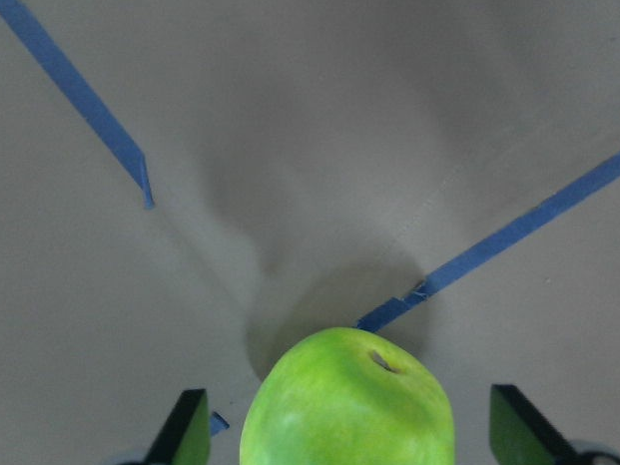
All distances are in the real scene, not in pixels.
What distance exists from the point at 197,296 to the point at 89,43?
0.350ft

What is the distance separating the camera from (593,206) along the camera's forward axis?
7.74 inches

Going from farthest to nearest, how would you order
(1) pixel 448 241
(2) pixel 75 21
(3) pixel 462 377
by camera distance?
(3) pixel 462 377 → (1) pixel 448 241 → (2) pixel 75 21

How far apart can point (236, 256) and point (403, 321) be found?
0.080 m

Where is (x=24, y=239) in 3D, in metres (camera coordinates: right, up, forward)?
(-0.117, -0.003, 0.190)

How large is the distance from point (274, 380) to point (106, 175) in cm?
10.4

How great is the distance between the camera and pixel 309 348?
18.0 centimetres

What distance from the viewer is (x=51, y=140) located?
178 millimetres

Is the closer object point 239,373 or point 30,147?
point 30,147

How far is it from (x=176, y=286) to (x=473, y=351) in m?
0.138

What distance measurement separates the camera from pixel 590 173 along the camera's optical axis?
192mm

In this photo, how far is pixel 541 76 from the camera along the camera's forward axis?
0.588 feet

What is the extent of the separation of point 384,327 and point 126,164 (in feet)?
0.425

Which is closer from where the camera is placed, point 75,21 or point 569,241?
point 75,21

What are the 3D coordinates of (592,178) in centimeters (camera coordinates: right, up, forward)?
(11.8, 2.3, 19.3)

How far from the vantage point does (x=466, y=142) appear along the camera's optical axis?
0.609 ft

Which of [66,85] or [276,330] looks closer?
[66,85]

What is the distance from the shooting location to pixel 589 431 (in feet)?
0.765

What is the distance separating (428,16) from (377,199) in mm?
71

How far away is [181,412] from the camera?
13.0 centimetres

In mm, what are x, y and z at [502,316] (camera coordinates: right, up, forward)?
(88, -38, 210)

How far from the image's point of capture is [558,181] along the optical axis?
0.631 feet

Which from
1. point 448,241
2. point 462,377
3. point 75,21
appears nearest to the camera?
point 75,21
